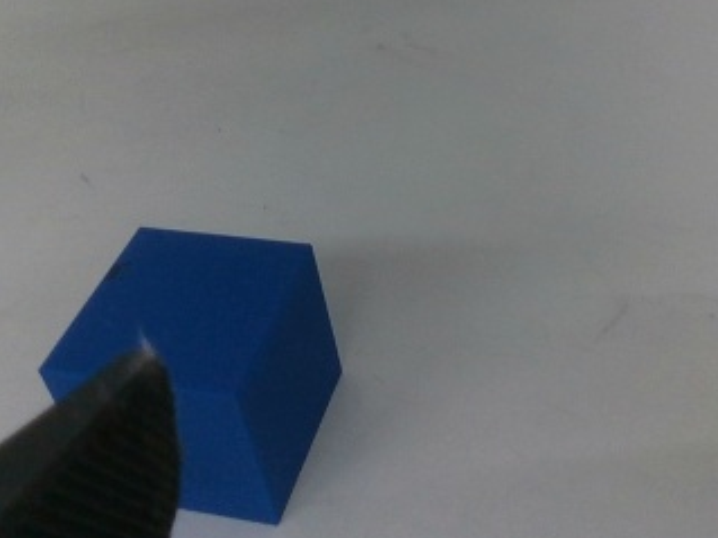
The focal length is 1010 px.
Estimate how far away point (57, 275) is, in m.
0.333
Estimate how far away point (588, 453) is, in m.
0.256
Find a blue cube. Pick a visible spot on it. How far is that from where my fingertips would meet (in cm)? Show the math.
Where the fingertips would meet: pixel (477, 427), depth ≈ 11.9 cm
Blue cube: pixel (196, 386), depth ≈ 22.3 cm
Ahead = object depth - fingertip depth = 22.3 - 11.9 = 10.4 cm
Right of the fingertips ≈ -5.5 cm
Down from the fingertips ≈ 1.9 cm
Straight-line distance = √(ahead² + right² + down²) = √(10.4² + (-5.5)² + 1.9²) = 11.9 cm
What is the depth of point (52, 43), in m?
0.459
